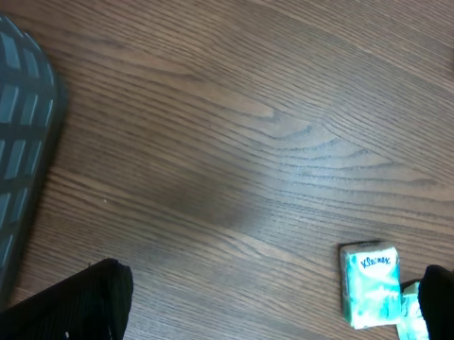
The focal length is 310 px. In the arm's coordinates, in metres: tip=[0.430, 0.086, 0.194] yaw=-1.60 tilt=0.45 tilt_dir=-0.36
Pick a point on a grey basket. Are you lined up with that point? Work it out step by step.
Grey basket: at (16, 89)
Going straight down, the gripper lands at: (239, 199)
Error right in the picture ≈ -0.137 m
Error up in the picture ≈ 0.078 m
Picture right, in the arm's axes = (cos(yaw), sin(yaw)) = (cos(-1.60), sin(-1.60)) = (-0.029, -1.000)
Picture up, in the arm's axes = (-sin(yaw), cos(yaw)) = (1.000, -0.029)
Move = error right × picture right + error up × picture up = -0.137 × (-0.029, -1.000) + 0.078 × (1.000, -0.029) = (0.082, 0.135) m
New position = tip + move = (0.430, 0.086) + (0.082, 0.135) = (0.512, 0.221) m
Length of the move = √(0.082² + 0.135²) = 0.158 m
Lined up (within 0.02 m)? 0.158 ≥ 0.02, so no
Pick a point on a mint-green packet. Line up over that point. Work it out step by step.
Mint-green packet: at (369, 259)
Going straight down, the gripper lands at: (239, 199)
Error right in the picture ≈ 0.119 m
Error up in the picture ≈ -0.054 m
Picture right, in the arm's axes = (cos(yaw), sin(yaw)) = (cos(-1.60), sin(-1.60)) = (-0.029, -1.000)
Picture up, in the arm's axes = (-sin(yaw), cos(yaw)) = (1.000, -0.029)
Move = error right × picture right + error up × picture up = 0.119 × (-0.029, -1.000) + (-0.054) × (1.000, -0.029) = (-0.057, -0.117) m
New position = tip + move = (0.430, 0.086) + (-0.057, -0.117) = (0.373, -0.031) m
Length of the move = √((-0.057)² + (-0.117)²) = 0.130 m
Lined up already (within 0.02 m)? 0.130 ≥ 0.02, so no
